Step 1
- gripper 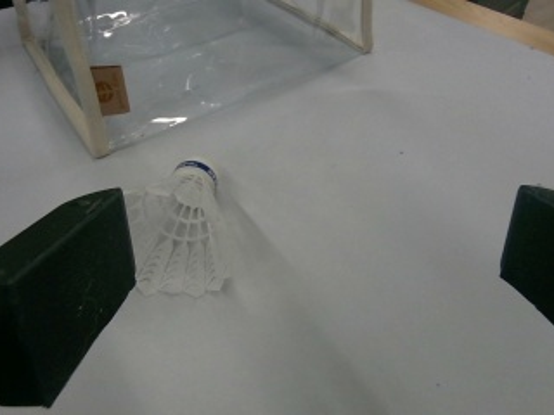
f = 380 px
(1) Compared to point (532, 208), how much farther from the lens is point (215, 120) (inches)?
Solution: By about 7.9 inches.
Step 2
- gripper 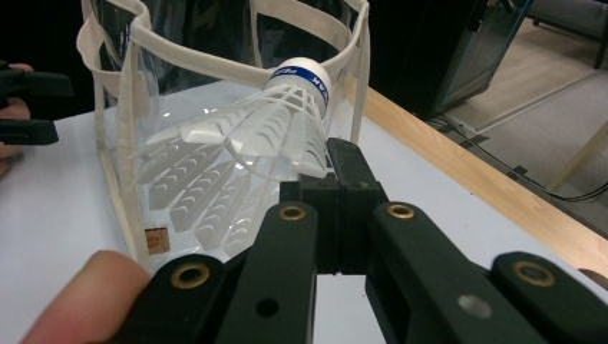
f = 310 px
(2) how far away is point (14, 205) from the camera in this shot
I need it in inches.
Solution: 13.0 inches from the camera.
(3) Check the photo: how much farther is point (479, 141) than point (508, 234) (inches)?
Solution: Point (479, 141) is 53.5 inches farther back.
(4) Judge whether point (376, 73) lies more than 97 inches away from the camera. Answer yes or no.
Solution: no
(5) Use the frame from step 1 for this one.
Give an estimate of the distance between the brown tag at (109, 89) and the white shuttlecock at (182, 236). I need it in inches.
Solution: It comes to 4.1 inches.
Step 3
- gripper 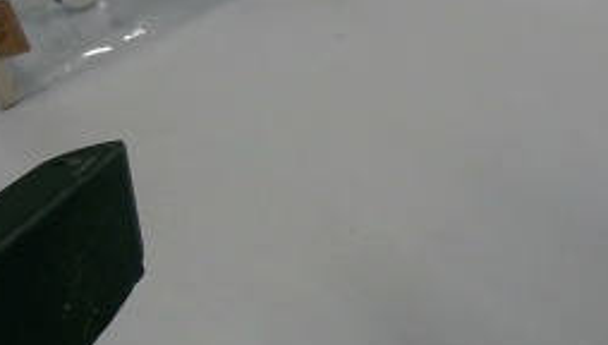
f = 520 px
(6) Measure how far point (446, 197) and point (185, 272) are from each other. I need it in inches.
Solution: I'd say 4.3 inches.
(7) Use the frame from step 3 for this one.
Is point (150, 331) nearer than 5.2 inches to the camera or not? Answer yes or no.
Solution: no
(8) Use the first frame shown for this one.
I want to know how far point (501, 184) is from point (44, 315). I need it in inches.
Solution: The distance is about 9.7 inches.
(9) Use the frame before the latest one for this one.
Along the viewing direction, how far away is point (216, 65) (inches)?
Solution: Roughly 6.1 inches from the viewpoint.
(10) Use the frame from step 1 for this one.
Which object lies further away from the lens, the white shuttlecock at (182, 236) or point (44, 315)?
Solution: The farther one is the white shuttlecock at (182, 236).
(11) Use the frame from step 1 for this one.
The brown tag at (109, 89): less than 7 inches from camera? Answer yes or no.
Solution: no
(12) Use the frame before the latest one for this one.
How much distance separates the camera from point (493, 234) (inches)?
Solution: Estimated at 13.6 inches.
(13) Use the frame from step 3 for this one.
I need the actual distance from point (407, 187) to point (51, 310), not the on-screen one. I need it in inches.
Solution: Best guess: 6.5 inches.
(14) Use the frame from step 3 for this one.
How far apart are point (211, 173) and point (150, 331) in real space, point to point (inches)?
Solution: Around 3.1 inches.
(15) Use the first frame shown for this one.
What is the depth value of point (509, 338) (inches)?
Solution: That's 6.6 inches.
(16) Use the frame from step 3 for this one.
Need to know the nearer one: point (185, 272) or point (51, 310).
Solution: Point (51, 310) is the nearer one.
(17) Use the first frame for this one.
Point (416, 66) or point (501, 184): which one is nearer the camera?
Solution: It looks like point (501, 184) is nearer.
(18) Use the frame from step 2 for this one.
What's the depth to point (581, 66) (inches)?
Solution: 99.4 inches or so.
